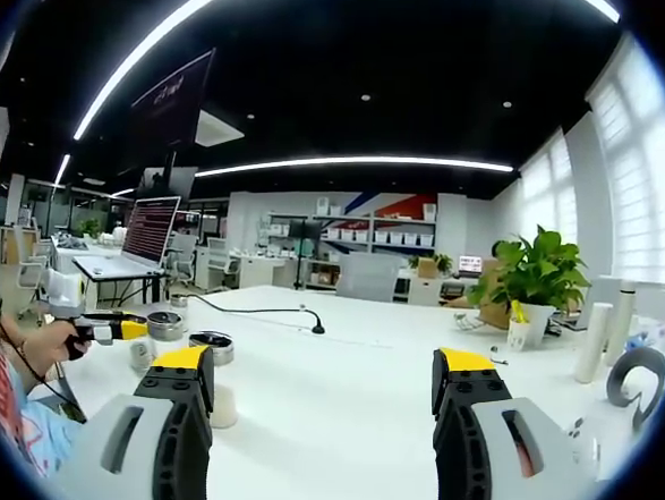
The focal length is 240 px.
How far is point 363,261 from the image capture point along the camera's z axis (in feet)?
5.674

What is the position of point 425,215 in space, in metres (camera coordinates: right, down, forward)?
(2.081, -0.748, 4.999)

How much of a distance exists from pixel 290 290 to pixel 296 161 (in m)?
3.245

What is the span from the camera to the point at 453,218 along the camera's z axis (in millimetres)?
4907

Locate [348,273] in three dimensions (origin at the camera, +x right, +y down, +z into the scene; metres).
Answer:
(0.119, 0.179, 1.783)

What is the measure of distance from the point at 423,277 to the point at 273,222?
12.770 ft

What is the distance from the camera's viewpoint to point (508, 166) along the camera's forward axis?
289.1 cm

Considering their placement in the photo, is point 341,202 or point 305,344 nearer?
point 305,344

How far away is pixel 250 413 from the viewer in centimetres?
26.2

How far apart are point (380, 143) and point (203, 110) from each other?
2590 millimetres

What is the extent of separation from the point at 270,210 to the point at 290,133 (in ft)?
9.234

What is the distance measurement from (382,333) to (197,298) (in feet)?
2.270

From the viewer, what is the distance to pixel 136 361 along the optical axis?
258 mm

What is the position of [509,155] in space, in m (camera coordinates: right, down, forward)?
(2.908, -1.500, 2.862)

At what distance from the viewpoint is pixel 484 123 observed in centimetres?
225.9

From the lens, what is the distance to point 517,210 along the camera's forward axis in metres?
3.385

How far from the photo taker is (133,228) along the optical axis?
696 mm

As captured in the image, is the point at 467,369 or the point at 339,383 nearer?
the point at 467,369

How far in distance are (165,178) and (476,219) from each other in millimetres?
5682

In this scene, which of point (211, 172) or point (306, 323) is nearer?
point (306, 323)

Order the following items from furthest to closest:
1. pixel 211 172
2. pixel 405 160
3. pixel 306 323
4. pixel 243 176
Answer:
pixel 243 176, pixel 211 172, pixel 405 160, pixel 306 323

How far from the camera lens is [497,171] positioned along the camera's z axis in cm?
363.3

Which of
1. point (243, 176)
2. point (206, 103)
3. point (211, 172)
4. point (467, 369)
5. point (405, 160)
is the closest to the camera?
point (467, 369)
